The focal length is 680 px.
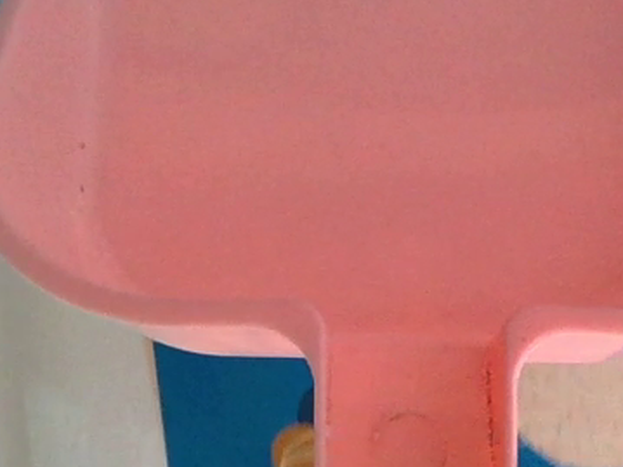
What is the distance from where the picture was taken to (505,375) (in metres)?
0.083

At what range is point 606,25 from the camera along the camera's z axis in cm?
14.4

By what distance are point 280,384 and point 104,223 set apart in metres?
0.553

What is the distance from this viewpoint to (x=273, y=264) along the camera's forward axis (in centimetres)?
13.5

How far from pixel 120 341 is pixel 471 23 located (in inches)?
24.35

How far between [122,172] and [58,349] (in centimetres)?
62.2

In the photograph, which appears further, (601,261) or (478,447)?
(601,261)

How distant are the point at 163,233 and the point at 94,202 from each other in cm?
1.5

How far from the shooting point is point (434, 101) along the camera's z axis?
142mm

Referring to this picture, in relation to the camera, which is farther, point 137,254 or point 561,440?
point 561,440

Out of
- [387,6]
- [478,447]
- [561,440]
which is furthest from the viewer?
[561,440]

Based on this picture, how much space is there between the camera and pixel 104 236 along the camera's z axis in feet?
0.456

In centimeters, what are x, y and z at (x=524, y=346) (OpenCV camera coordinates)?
(2.7, 1.5, 8.5)

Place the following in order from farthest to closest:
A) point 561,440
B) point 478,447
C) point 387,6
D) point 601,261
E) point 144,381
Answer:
point 144,381, point 561,440, point 387,6, point 601,261, point 478,447

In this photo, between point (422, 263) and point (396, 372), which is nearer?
point (396, 372)

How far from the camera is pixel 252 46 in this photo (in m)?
0.149

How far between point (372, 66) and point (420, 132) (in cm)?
1.8

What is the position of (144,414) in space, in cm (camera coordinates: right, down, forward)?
(-16.3, 17.9, 69.1)

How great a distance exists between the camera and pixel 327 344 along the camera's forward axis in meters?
0.088

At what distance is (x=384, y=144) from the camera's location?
140 mm

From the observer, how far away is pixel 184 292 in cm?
13.5

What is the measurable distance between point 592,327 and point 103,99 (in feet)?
0.353

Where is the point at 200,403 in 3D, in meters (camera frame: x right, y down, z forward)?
(-0.108, 0.168, 0.683)
